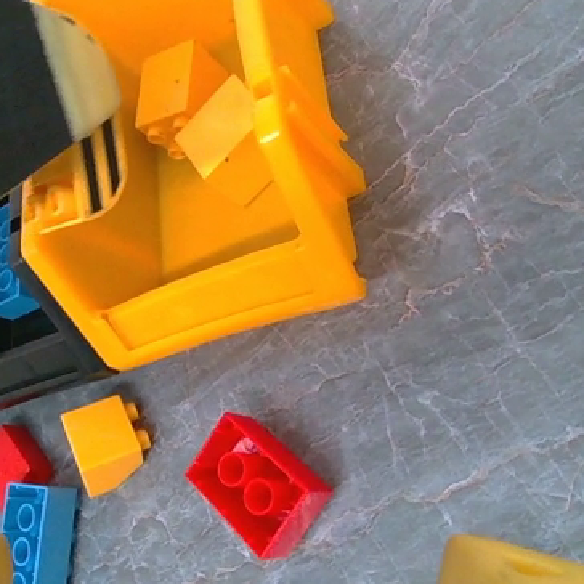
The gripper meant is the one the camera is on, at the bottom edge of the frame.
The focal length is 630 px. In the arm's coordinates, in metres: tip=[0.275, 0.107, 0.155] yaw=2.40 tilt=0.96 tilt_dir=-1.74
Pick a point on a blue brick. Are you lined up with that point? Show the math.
Blue brick: at (37, 523)
Spot straight below the gripper: (496, 543)
Error right in the image ≈ -0.204 m
Error up in the image ≈ 0.008 m
Image right, in the arm's axes = (cos(yaw), sin(yaw)) = (cos(2.40), sin(2.40)) = (-0.737, 0.675)
Image up, in the arm's axes = (-sin(yaw), cos(yaw)) = (-0.675, -0.737)
Move = error right × image right + error up × image up = -0.204 × (-0.737, 0.675) + 0.008 × (-0.675, -0.737) = (0.145, -0.144) m
New position = tip + move = (0.275, 0.107) + (0.145, -0.144) = (0.420, -0.037) m
Length of the move = √(0.145² + (-0.144)²) = 0.204 m
Lined up (within 0.02 m)? 0.204 ≥ 0.02, so no
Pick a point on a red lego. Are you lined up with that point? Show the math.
Red lego: at (247, 475)
Spot straight below the gripper: (496, 543)
Error right in the image ≈ -0.080 m
Error up in the image ≈ 0.025 m
Image right, in the arm's axes = (cos(yaw), sin(yaw)) = (cos(2.40), sin(2.40)) = (-0.737, 0.675)
Image up, in the arm's axes = (-sin(yaw), cos(yaw)) = (-0.675, -0.737)
Move = error right × image right + error up × image up = -0.080 × (-0.737, 0.675) + 0.025 × (-0.675, -0.737) = (0.042, -0.072) m
New position = tip + move = (0.275, 0.107) + (0.042, -0.072) = (0.317, 0.035) m
Length of the move = √(0.042² + (-0.072)²) = 0.083 m
Lined up (within 0.02 m)? 0.083 ≥ 0.02, so no
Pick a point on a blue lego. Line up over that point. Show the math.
Blue lego: at (5, 299)
Spot straight below the gripper: (496, 543)
Error right in the image ≈ -0.245 m
Error up in the image ≈ 0.131 m
Image right, in the arm's axes = (cos(yaw), sin(yaw)) = (cos(2.40), sin(2.40)) = (-0.737, 0.675)
Image up, in the arm's axes = (-sin(yaw), cos(yaw)) = (-0.675, -0.737)
Move = error right × image right + error up × image up = -0.245 × (-0.737, 0.675) + 0.131 × (-0.675, -0.737) = (0.092, -0.262) m
New position = tip + move = (0.275, 0.107) + (0.092, -0.262) = (0.367, -0.155) m
Length of the move = √(0.092² + (-0.262)²) = 0.278 m
Already lined up (within 0.02 m)? 0.278 ≥ 0.02, so no
